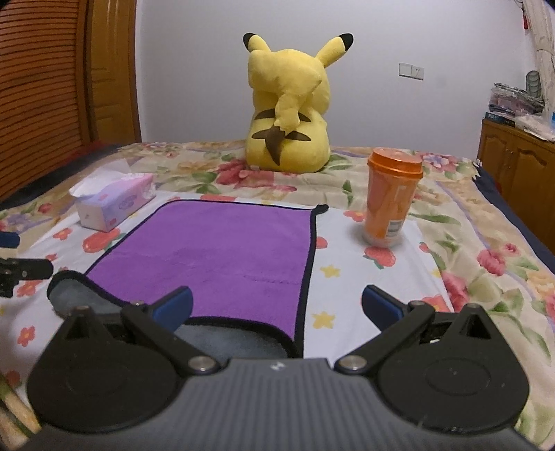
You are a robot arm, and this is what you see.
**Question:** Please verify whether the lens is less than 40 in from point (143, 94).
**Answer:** No.

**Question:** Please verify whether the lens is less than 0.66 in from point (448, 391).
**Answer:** No.

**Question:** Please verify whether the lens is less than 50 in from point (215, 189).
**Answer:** Yes.

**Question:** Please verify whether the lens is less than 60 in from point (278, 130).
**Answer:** Yes.

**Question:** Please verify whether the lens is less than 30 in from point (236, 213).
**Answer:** Yes.

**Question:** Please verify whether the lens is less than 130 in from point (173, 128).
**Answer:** Yes.

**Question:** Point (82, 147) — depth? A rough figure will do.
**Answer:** 30 in.

